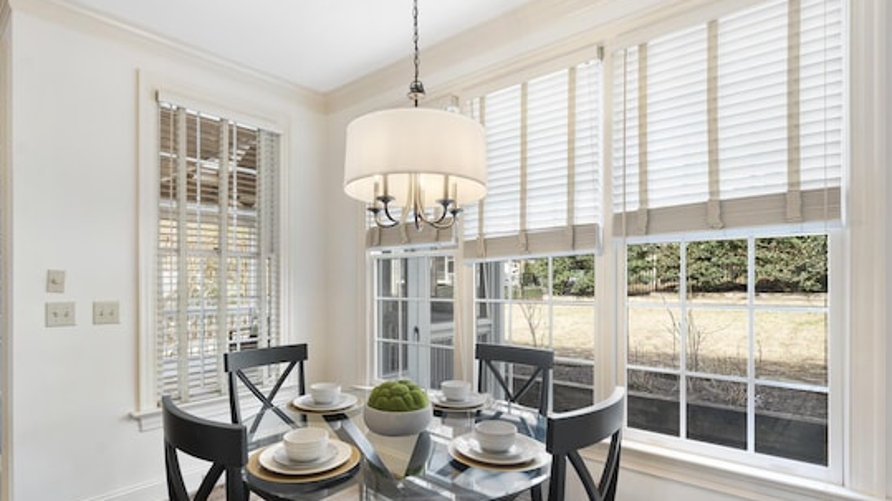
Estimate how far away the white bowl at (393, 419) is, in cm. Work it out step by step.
Edges: (363, 420), (431, 421)
Actual span ≈ 24.0 cm
Span in the image = sqrt((431 - 363)^2 + (421 - 420)^2) = 68 px
Focal length ≈ 470 px
Distance from the camera = focal length * actual span / span in the image = 470 * 24.0 / 68 = 165.9 cm
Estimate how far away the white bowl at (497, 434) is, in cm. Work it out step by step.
Edges: (473, 432), (517, 432)
Actual span ≈ 13.6 cm
Span in the image = 517 - 473 = 44 px
Distance from the camera = focal length * actual span / span in the image = 470 * 13.6 / 44 = 145.3 cm
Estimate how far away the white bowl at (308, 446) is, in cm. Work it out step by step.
Edges: (282, 442), (328, 442)
Actual span ≈ 13.6 cm
Span in the image = 328 - 282 = 46 px
Distance from the camera = focal length * actual span / span in the image = 470 * 13.6 / 46 = 139.0 cm
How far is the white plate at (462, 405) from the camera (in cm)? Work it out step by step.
Edges: (431, 400), (486, 402)
Actual span ≈ 24.3 cm
Span in the image = sqrt((486 - 431)^2 + (402 - 400)^2) = 55 px
Distance from the camera = focal length * actual span / span in the image = 470 * 24.3 / 55 = 207.7 cm
